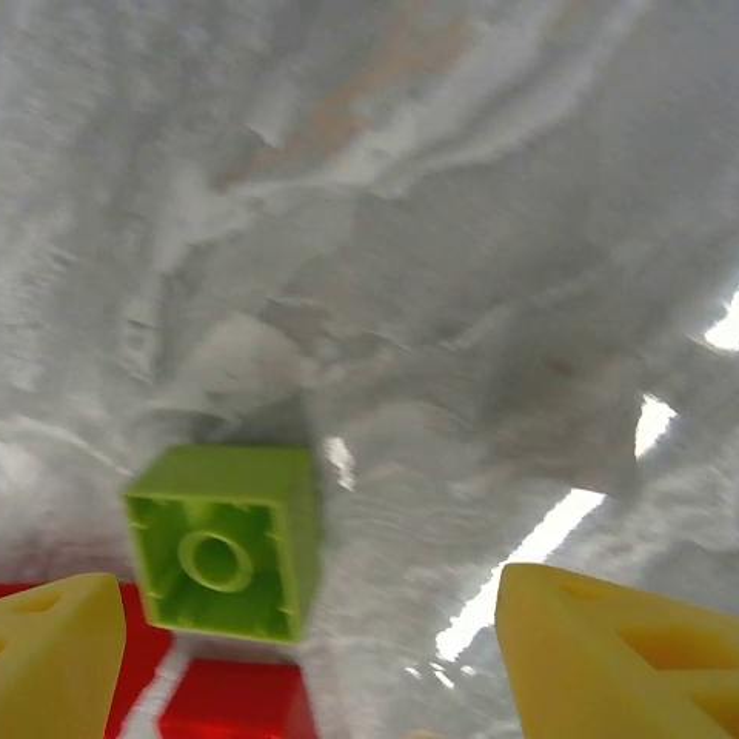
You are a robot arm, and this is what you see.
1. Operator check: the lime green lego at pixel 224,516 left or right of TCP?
left
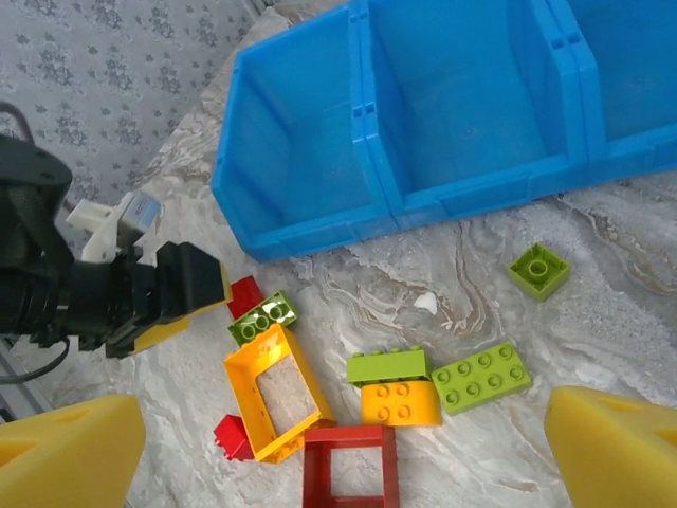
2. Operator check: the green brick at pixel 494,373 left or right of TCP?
right
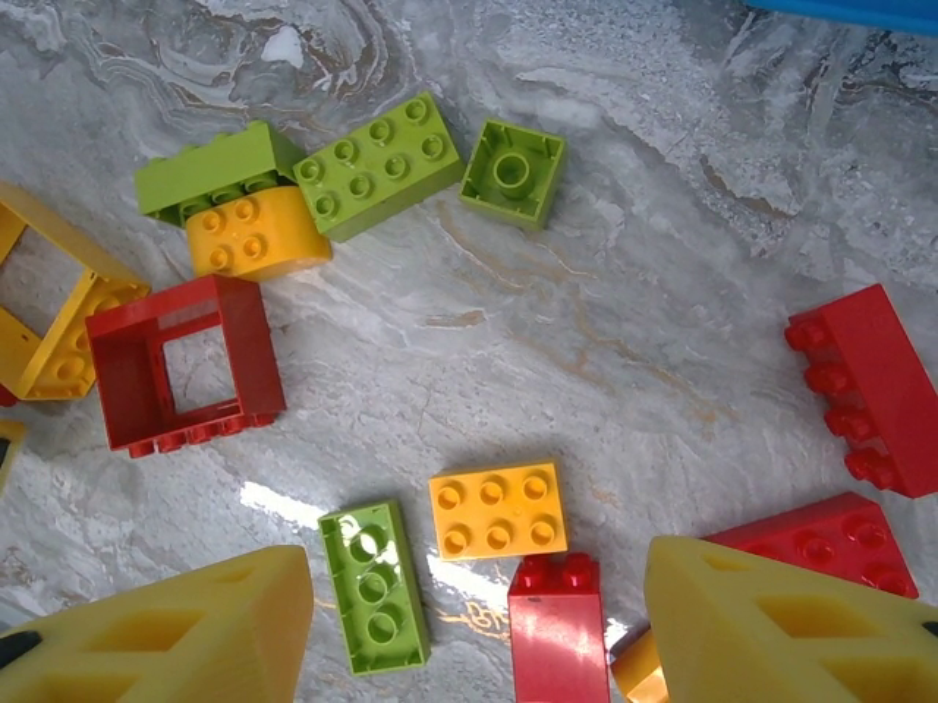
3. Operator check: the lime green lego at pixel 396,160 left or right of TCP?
left
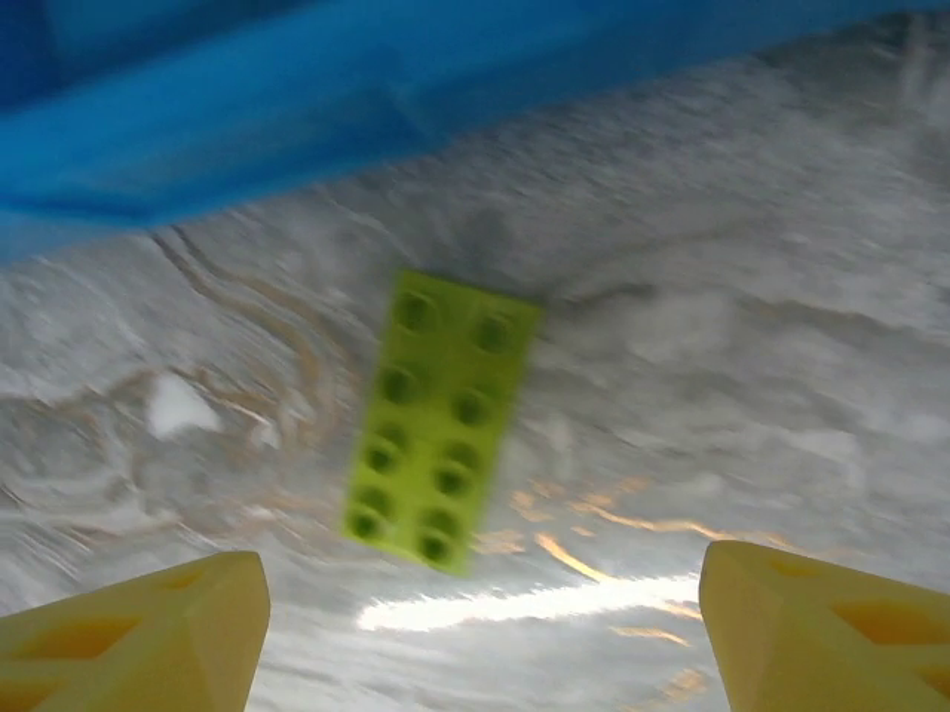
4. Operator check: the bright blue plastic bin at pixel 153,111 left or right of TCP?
left
